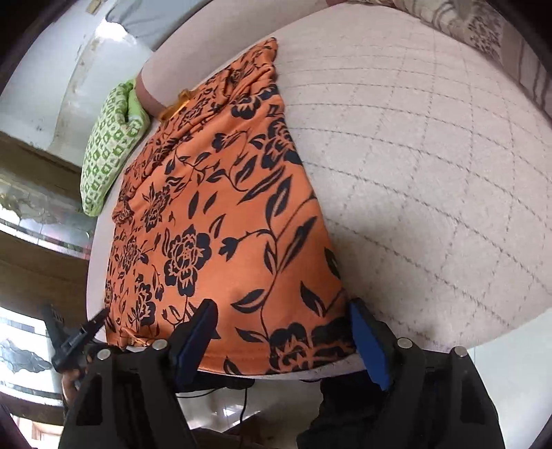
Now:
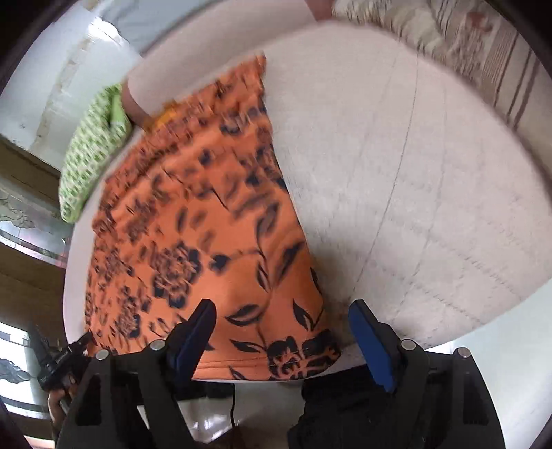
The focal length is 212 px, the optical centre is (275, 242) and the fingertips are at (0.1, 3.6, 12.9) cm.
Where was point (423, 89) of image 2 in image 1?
[442, 62]
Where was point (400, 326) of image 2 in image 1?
[423, 327]
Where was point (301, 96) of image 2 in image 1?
[314, 74]
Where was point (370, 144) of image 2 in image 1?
[389, 117]
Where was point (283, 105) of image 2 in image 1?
[295, 83]
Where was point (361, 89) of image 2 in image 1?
[376, 62]
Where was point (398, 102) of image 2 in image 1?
[417, 75]
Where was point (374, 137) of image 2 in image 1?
[393, 111]
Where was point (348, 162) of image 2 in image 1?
[367, 136]
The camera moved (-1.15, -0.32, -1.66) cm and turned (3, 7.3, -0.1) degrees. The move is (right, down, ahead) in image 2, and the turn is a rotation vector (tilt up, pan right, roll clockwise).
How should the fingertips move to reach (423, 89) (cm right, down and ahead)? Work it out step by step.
Match in image 1: (442, 62)
Lens distortion: too large to triangulate
Depth ≈ 14.1 cm
Right of the camera ≈ 16.2 cm
Down from the camera ≈ -16.7 cm
Offset = (right, down, depth) − fingertips = (16.2, -16.7, 14.1) − (0.1, 3.6, 12.9) = (16.1, -20.3, 1.2) cm
Between the fingers? no
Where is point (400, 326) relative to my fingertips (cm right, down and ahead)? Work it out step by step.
Match in image 1: (423, 327)
Lens distortion: too large to triangulate
Depth ≈ 11.1 cm
Right of the camera ≈ 8.1 cm
Down from the camera ≈ 5.4 cm
Offset = (right, down, depth) − fingertips = (8.1, 5.4, 11.1) − (0.1, 3.6, 12.9) = (8.0, 1.8, -1.8) cm
Between the fingers? no
